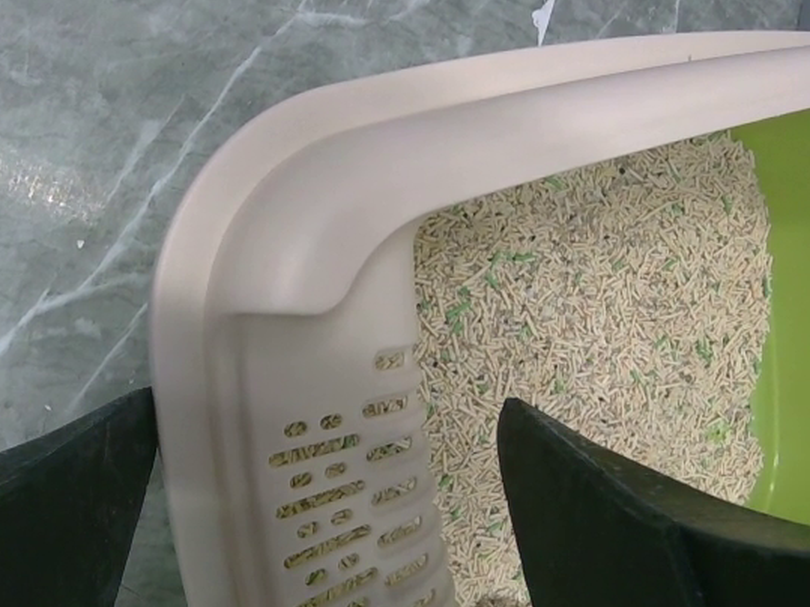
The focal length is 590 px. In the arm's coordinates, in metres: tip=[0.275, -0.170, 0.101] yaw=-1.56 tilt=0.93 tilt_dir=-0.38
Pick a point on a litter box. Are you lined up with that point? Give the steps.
Litter box: pixel (311, 552)
Spot straight below the gripper: (327, 407)
Error right in the picture ≈ -0.005 m
Error up in the picture ≈ -0.036 m
Picture right, in the arm's axes = (cos(yaw), sin(yaw)) = (cos(-1.56), sin(-1.56)) = (0.011, -1.000)
Picture up, in the arm's axes = (-sin(yaw), cos(yaw)) = (1.000, 0.011)
Move = error right · picture right + error up · picture up = -0.005 · (0.011, -1.000) + (-0.036) · (1.000, 0.011) = (-0.036, 0.005) m
New position = tip + move = (0.275, -0.170) + (-0.036, 0.005) = (0.239, -0.165) m
Length of the move = √((-0.036)² + 0.005²) = 0.036 m
Lined up (within 0.02 m)? 0.036 ≥ 0.02, so no
